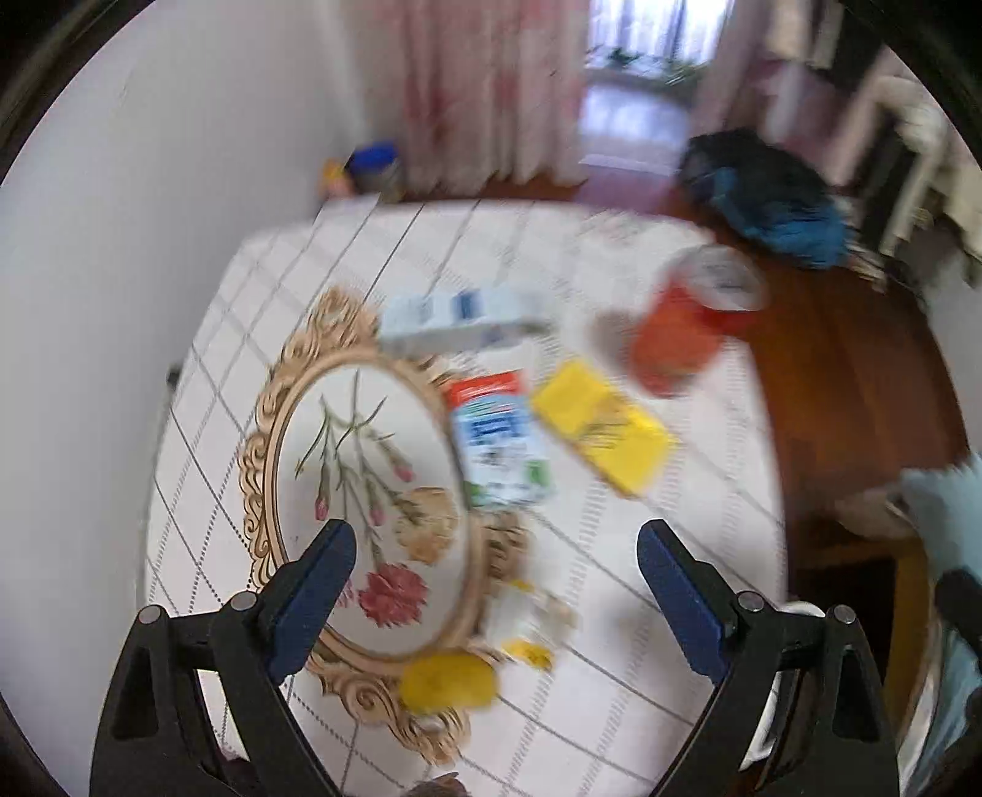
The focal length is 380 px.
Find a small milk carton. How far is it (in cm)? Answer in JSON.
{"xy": [501, 443], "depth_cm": 23.3}
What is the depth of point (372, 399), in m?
0.28
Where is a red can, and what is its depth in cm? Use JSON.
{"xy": [690, 328], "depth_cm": 20.5}
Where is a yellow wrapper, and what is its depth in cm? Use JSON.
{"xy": [445, 680], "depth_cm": 18.4}
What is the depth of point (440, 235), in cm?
35.0
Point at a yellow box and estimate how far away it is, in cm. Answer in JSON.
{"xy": [598, 426], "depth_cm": 25.8}
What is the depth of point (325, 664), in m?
0.20
